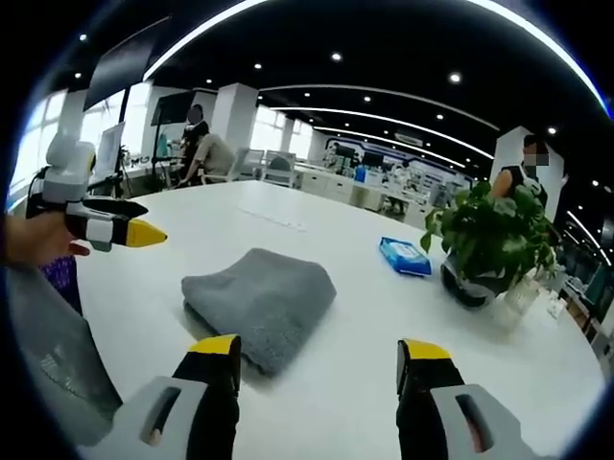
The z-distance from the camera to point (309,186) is 2.862 m.
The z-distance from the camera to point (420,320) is 0.319 m.
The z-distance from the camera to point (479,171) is 4.185 m.
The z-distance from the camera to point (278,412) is 0.146 m.
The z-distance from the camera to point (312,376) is 0.196 m.
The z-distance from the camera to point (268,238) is 0.515 m.
